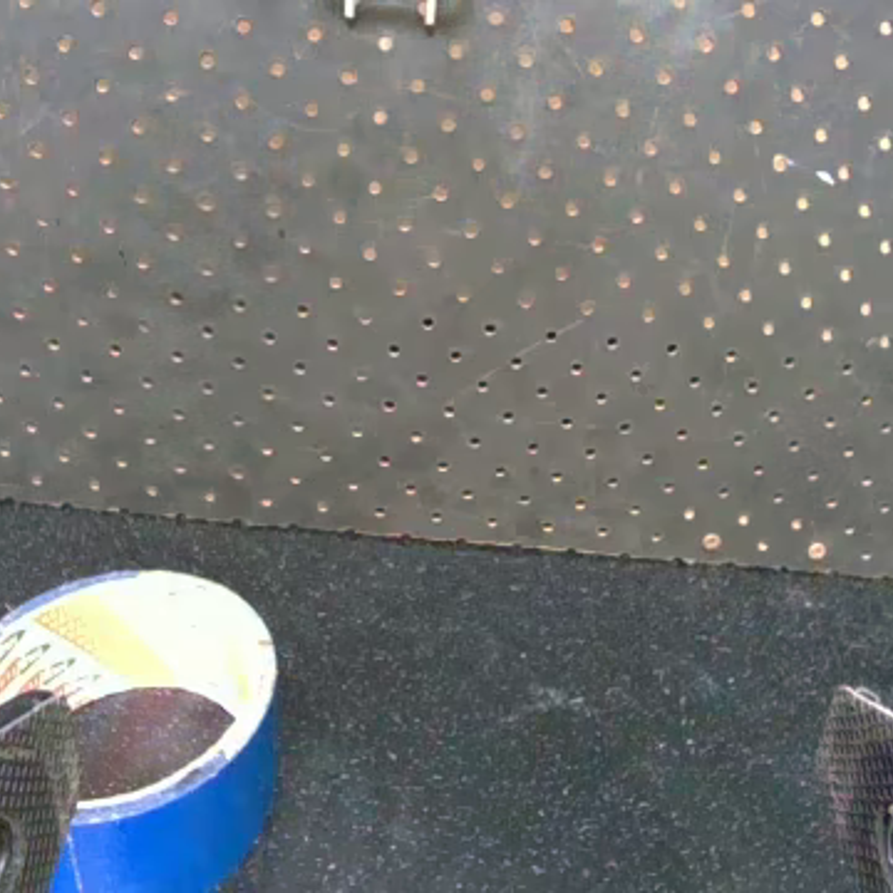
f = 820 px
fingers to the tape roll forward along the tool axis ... 13.8 cm.
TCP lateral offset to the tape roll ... 11.0 cm left.
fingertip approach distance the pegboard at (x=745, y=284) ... 25.1 cm.
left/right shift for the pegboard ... 11.4 cm right.
